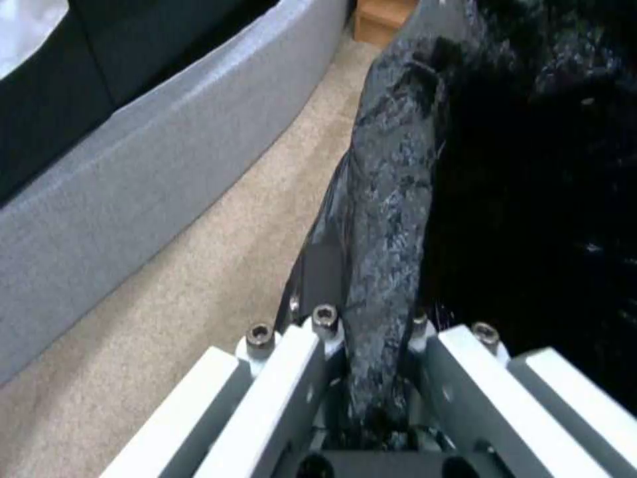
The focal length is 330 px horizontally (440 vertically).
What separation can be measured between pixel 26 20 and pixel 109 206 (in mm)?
204

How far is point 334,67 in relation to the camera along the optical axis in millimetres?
856

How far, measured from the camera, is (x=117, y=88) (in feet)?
1.40

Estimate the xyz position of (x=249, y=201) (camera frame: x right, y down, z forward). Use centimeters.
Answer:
(-12.8, -5.1, 61.6)

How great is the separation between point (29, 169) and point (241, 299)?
288mm

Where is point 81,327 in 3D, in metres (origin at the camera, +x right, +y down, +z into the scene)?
(-0.345, 0.099, 0.470)

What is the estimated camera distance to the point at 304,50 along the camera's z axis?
68.3 cm

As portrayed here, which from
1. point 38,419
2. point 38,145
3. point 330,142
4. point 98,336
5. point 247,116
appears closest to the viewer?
point 38,145

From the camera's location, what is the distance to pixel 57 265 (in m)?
0.41

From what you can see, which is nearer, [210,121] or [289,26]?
[210,121]

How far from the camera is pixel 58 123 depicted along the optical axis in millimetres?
375

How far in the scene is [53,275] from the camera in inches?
16.35

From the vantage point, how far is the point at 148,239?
1.689ft

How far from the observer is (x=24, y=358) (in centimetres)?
42.1

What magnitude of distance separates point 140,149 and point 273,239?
231mm

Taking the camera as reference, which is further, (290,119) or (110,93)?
(290,119)

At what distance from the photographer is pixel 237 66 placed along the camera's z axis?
1.747 feet

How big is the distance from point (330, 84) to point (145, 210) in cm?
51.1

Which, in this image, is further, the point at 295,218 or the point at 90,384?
the point at 295,218

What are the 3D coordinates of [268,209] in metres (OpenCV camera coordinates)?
(-0.091, -0.039, 0.609)

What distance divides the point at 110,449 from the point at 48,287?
176mm

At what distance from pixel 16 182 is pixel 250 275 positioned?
303mm

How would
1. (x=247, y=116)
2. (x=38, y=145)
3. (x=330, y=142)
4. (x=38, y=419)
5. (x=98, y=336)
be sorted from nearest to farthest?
(x=38, y=145)
(x=38, y=419)
(x=98, y=336)
(x=247, y=116)
(x=330, y=142)
